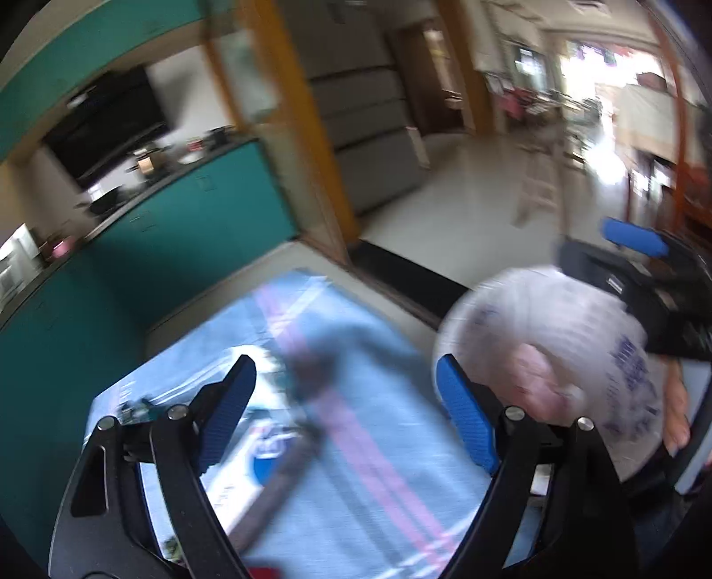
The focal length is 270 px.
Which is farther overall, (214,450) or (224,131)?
(224,131)

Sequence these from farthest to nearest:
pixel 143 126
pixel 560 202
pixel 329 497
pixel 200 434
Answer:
1. pixel 143 126
2. pixel 560 202
3. pixel 329 497
4. pixel 200 434

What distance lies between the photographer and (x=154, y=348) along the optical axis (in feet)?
4.387

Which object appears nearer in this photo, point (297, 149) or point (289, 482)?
point (289, 482)

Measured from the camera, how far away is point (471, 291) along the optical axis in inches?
38.41

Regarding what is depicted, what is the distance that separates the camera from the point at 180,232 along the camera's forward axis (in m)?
1.426

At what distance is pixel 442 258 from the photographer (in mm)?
1204

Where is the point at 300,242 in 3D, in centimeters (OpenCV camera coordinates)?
(-30.7, -29.8, 183.6)

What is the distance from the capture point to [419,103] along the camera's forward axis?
375.4cm

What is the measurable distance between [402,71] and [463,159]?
2.476 m

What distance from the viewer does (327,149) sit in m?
1.250

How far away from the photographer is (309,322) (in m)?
0.326

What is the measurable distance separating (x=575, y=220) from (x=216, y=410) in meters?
1.676

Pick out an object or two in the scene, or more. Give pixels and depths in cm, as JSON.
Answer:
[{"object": "light blue cloth", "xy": [378, 446], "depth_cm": 18.8}]

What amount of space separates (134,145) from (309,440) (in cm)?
219.6

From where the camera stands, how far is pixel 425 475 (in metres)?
0.156

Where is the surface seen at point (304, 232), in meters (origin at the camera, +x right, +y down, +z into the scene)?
(-0.260, -0.346, 1.720)

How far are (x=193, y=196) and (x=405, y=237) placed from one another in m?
1.263
